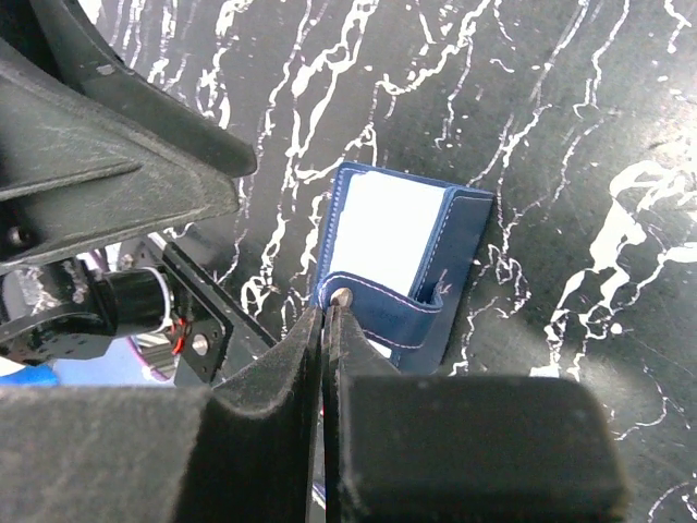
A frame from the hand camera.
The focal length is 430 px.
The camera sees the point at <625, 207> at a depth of 18.8cm.
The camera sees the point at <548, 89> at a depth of 20.3cm.
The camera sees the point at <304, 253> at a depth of 31.0cm.
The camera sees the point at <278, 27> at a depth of 30.7cm.
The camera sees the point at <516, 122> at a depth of 21.3cm.
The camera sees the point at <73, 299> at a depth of 32.6cm.
